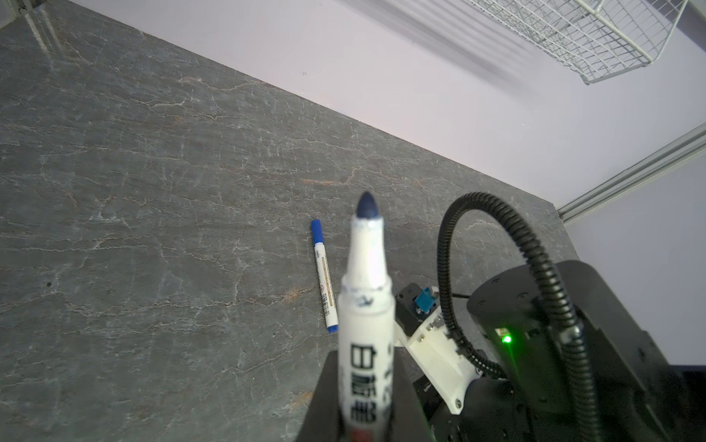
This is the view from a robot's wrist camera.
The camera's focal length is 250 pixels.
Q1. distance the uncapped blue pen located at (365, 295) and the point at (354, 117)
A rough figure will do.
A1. Roughly 523mm

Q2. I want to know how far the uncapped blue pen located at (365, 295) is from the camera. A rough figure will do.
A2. Roughly 56mm

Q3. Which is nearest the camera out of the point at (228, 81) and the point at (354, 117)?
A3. The point at (228, 81)

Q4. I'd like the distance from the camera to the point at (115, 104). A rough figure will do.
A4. Roughly 339mm

